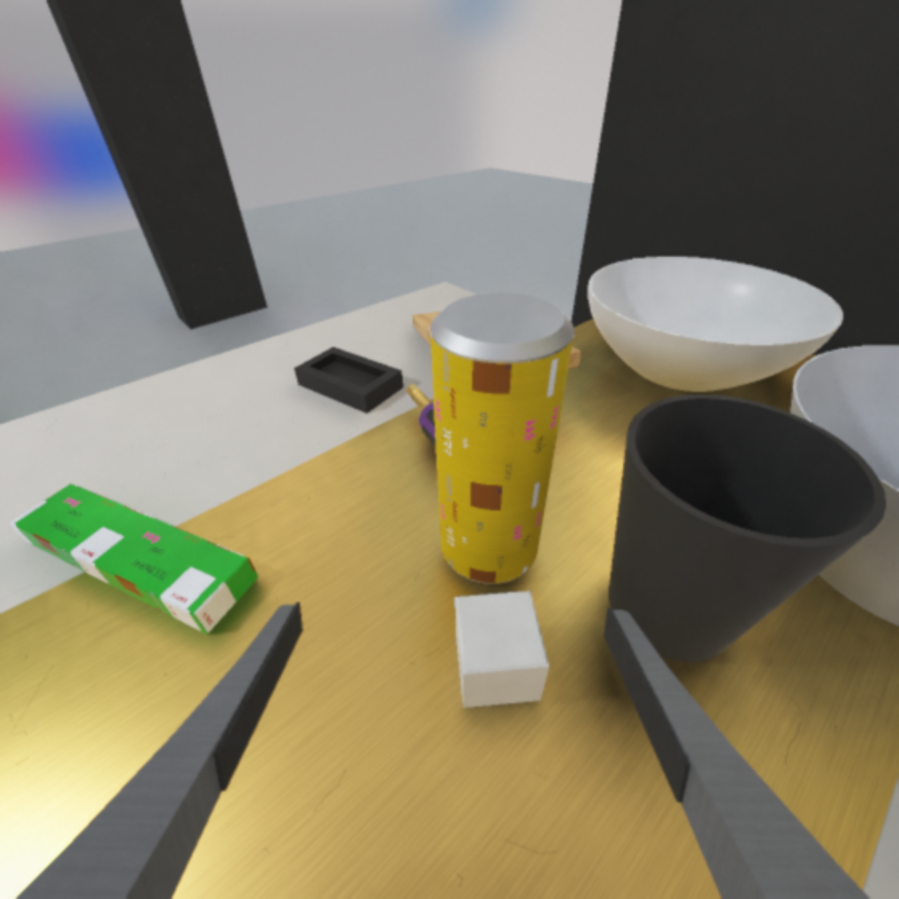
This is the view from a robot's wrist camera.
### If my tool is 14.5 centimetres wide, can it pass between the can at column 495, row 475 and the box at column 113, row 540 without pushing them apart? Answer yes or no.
no

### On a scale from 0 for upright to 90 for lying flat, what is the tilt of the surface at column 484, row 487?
approximately 0 deg

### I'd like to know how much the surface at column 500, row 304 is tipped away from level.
approximately 0 deg

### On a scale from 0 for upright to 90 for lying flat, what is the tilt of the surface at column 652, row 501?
approximately 7 deg

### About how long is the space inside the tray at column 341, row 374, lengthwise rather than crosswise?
approximately 6.2 centimetres

